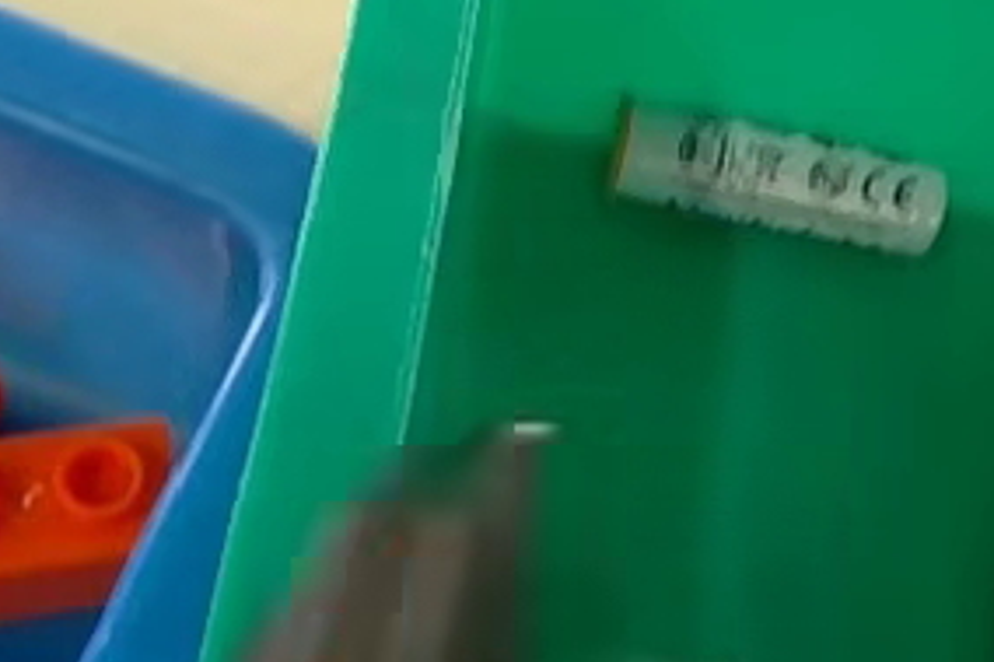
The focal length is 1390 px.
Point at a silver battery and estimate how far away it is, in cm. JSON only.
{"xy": [708, 162], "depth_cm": 20.9}
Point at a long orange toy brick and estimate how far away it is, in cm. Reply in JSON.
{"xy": [15, 527], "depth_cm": 15.5}
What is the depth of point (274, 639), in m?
0.070
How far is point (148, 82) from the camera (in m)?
0.142
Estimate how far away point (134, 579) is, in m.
0.133
